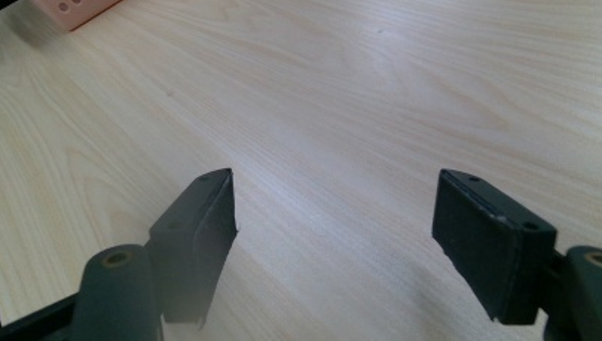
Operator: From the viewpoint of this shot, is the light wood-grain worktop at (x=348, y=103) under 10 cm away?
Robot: No.
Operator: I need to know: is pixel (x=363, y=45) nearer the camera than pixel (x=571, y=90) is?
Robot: No.
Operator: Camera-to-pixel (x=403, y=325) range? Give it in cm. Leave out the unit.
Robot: 12.4
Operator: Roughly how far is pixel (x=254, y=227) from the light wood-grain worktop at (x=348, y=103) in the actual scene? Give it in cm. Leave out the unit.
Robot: 9.4
